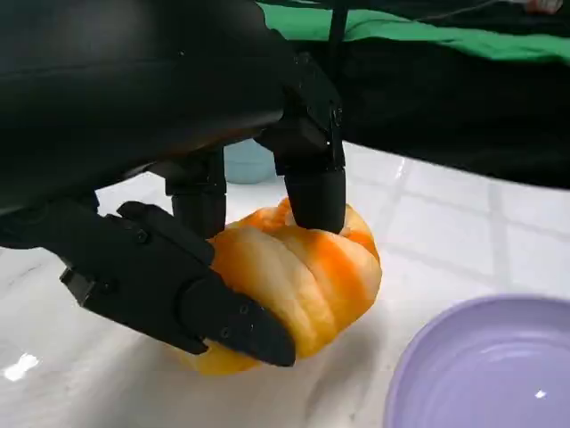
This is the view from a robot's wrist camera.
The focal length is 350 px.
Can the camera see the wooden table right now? Nope.
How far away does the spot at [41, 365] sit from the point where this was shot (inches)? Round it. 6 inches.
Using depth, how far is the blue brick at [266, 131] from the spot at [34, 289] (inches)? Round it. I can't see the blue brick here.
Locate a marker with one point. I can't tell, because I don't see any marker.
